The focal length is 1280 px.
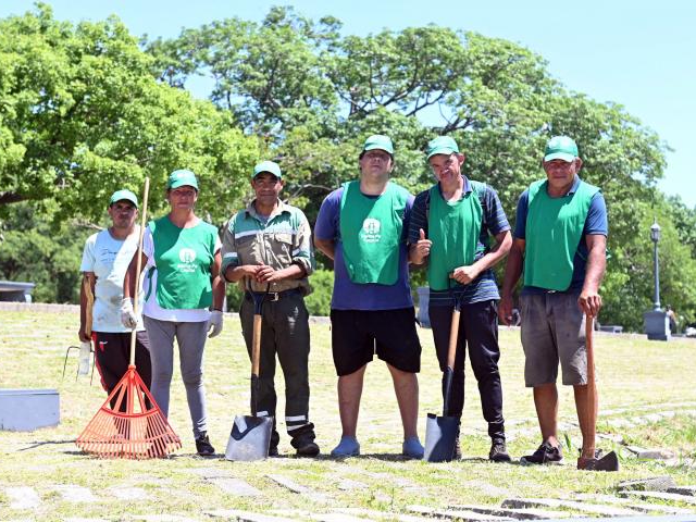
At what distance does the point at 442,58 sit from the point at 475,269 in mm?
37341

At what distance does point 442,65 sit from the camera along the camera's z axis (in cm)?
4472

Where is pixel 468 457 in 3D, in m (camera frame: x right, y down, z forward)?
(0.79, 1.29, 8.42)

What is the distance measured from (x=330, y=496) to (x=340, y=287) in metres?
2.26

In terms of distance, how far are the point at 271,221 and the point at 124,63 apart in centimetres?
2512

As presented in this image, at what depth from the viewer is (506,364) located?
2155cm

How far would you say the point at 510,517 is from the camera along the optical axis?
547 cm

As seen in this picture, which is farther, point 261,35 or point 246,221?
point 261,35

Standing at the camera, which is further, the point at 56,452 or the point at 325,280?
the point at 325,280

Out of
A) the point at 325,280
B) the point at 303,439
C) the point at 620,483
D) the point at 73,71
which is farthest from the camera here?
the point at 325,280

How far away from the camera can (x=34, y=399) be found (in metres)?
11.0

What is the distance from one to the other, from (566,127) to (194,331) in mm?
39339

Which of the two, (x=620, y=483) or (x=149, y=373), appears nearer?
(x=620, y=483)

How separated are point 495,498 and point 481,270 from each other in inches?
84.2

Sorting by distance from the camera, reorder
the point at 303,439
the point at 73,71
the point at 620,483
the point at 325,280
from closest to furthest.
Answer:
the point at 620,483
the point at 303,439
the point at 73,71
the point at 325,280

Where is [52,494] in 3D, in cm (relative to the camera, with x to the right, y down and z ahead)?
(-142, 112, 618)

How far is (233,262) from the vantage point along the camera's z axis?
331 inches

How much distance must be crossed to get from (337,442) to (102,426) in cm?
220

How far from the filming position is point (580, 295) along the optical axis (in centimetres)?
780

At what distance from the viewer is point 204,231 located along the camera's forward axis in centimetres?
874

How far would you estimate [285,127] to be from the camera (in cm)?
4287

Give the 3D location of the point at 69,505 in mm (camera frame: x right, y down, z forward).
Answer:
(-1278, 1118, 5879)

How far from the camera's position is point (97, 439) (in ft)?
27.5
